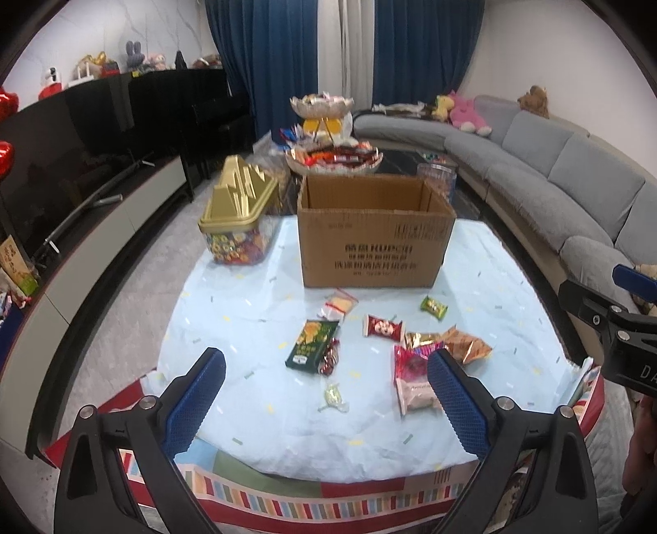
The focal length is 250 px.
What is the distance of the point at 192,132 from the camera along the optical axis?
56.21 inches

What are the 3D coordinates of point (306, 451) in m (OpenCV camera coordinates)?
(-0.022, 0.201, 0.245)

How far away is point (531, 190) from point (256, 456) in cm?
135.8

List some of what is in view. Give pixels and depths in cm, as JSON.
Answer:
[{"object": "red packet", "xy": [382, 327], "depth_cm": 35.5}, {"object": "dark green packet", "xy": [311, 343], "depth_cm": 33.6}]

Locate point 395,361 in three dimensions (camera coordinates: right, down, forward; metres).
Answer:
(0.094, 0.111, 0.319)

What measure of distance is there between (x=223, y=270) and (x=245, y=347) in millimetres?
189

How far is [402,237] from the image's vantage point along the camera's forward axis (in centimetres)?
35.3

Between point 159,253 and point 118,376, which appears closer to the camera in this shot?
point 118,376

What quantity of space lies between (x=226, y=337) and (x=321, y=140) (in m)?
0.92

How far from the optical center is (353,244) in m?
0.37

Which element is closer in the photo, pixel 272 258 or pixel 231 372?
pixel 231 372

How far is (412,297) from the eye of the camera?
41.4 centimetres

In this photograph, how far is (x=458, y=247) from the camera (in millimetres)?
520

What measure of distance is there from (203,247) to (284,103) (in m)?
1.88

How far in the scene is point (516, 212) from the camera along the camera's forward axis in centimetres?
98.0

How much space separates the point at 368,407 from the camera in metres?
0.28

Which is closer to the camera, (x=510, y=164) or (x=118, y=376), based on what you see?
(x=118, y=376)

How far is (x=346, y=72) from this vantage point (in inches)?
75.38
